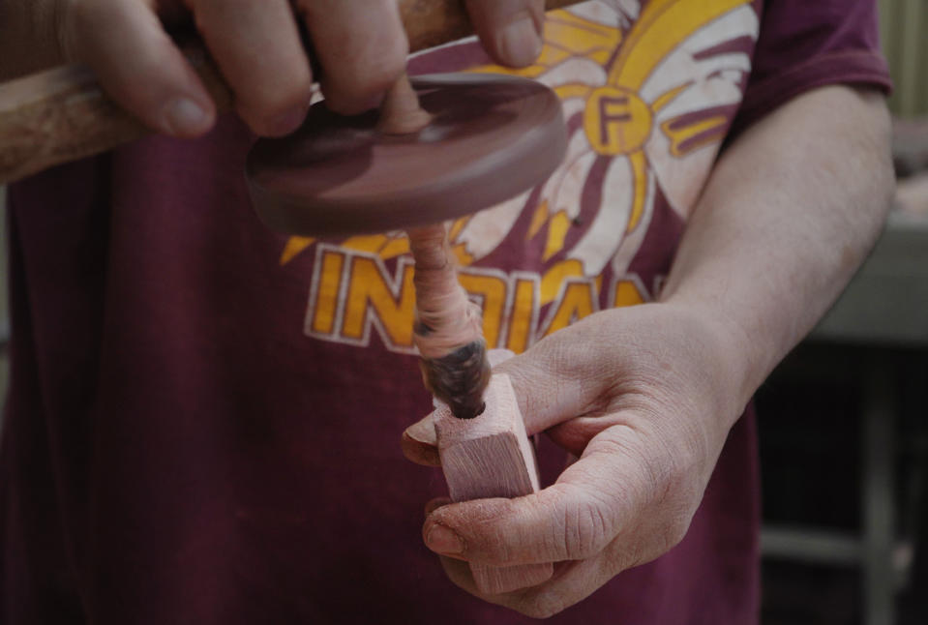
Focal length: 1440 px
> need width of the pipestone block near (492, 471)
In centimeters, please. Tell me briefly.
About 3.5 cm, judging by the image.
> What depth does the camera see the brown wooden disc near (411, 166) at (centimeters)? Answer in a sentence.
It's 48.4 cm away.
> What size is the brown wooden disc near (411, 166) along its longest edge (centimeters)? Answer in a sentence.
I'd guess 10.9 cm.
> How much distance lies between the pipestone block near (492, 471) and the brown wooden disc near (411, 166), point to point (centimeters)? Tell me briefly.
About 13.1 cm, straight-line.
